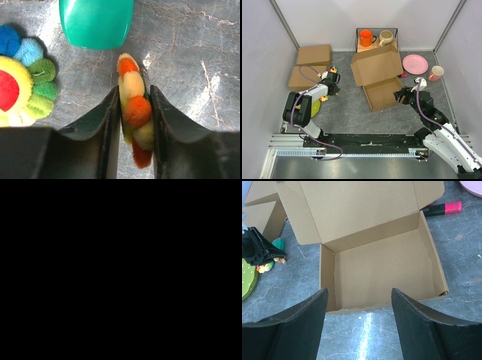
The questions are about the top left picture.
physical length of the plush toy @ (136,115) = 0.063 m
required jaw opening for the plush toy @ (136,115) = 0.017 m
